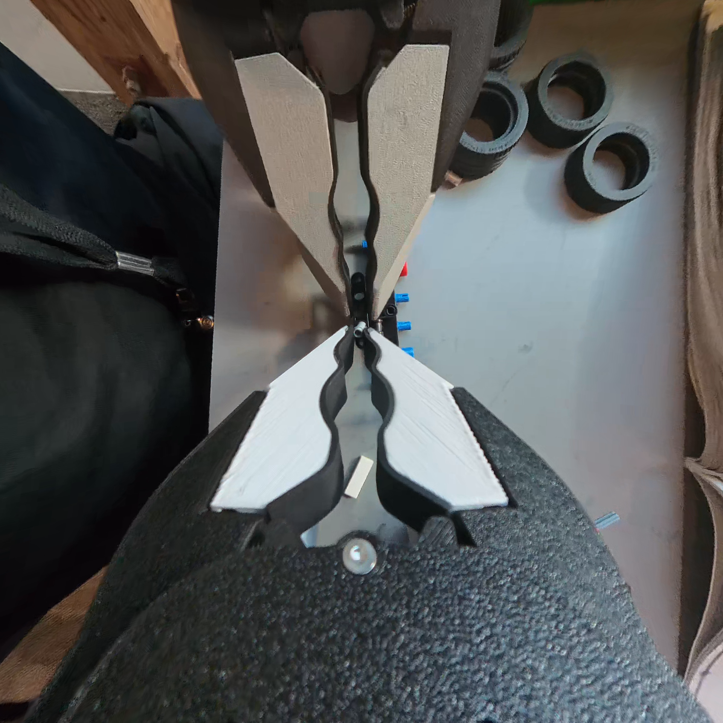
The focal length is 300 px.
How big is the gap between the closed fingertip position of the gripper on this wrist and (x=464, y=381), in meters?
0.072

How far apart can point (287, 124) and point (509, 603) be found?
134mm

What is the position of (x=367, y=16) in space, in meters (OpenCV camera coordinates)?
(0.002, -0.108, 0.095)

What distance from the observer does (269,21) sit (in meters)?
0.087

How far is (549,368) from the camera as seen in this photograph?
180 mm

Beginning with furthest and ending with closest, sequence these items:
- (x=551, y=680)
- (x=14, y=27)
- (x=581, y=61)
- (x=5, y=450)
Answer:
(x=14, y=27), (x=581, y=61), (x=5, y=450), (x=551, y=680)

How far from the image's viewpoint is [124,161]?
19.4 cm

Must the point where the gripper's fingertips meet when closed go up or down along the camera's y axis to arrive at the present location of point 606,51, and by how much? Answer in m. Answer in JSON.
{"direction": "up", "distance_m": 0.164}

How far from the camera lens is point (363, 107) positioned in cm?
9.7

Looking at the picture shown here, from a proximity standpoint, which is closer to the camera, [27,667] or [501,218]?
[501,218]

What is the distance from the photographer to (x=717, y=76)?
0.531 feet

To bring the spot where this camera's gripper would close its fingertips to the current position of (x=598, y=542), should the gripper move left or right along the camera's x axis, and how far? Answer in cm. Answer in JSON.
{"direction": "right", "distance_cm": 4.6}

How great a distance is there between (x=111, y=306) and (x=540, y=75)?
0.257m

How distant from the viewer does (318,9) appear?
0.282 ft

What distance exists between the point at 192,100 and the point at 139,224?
24.9 centimetres

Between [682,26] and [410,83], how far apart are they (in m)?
0.215

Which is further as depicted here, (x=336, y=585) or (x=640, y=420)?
(x=640, y=420)

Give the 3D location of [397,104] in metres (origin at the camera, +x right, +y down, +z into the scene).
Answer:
(0.011, -0.083, 0.098)

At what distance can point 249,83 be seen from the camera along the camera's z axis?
0.092 metres

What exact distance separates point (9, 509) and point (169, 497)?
12.4 cm

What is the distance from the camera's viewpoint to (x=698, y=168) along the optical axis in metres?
0.170

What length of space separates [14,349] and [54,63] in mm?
1328

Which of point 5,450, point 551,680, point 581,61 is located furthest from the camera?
point 581,61

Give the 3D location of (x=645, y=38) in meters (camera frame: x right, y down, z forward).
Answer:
(0.163, -0.186, 0.174)

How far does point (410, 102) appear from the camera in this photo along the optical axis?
97mm

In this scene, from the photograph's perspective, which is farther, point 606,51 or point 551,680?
point 606,51

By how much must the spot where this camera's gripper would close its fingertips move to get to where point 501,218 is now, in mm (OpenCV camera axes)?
(82, -69, 24)
